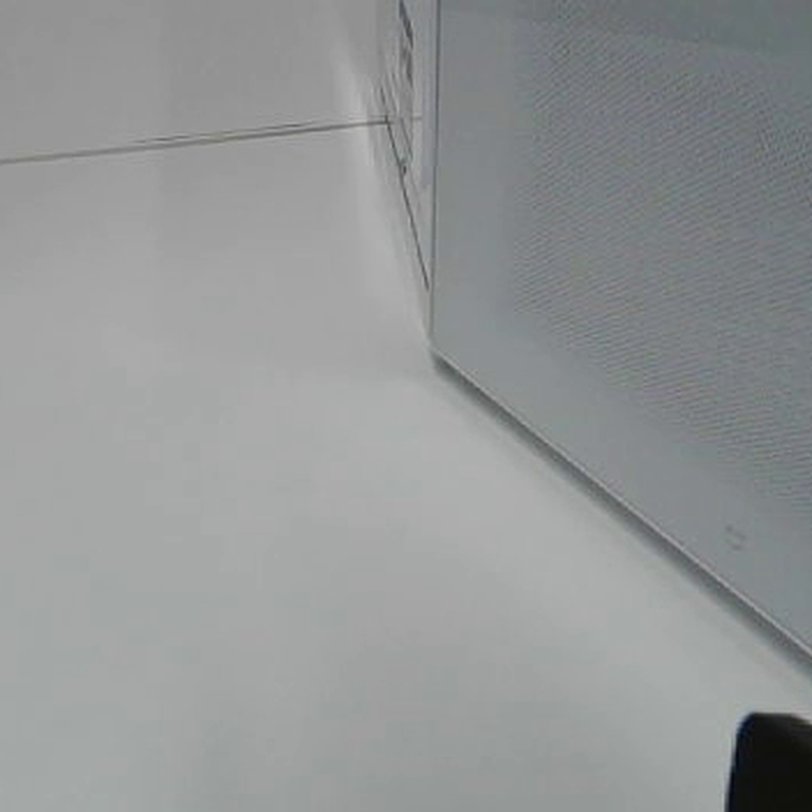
Tell me the horizontal and vertical moves to align the end effector with the microwave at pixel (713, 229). Round it.
Answer:
right: 14 cm / up: 3 cm
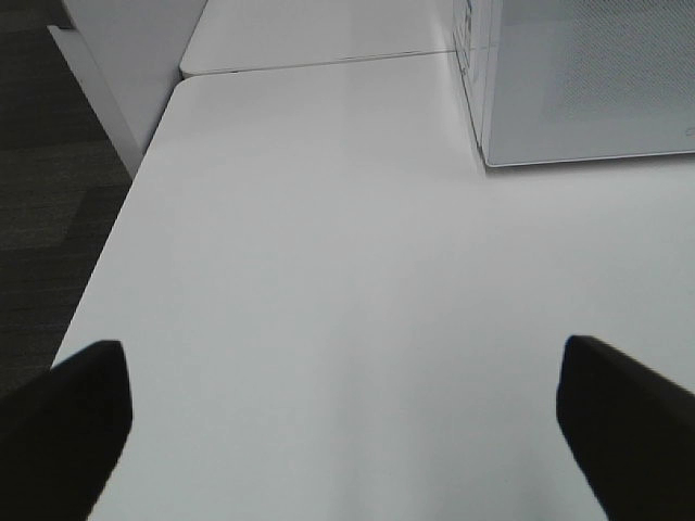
Tell me the horizontal and vertical moves to align the end effector with the microwave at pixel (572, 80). Round it.
Answer:
right: 19 cm / up: 4 cm
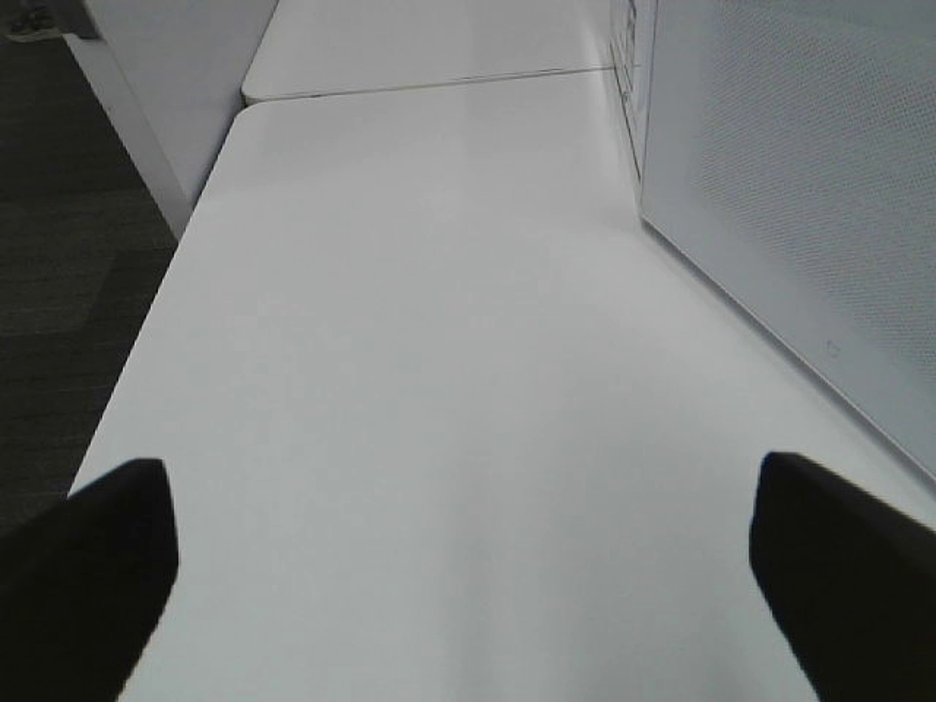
Tell me the horizontal and vertical moves to align the end effector with the microwave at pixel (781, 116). Round it.
Answer:
right: 16 cm / up: 4 cm
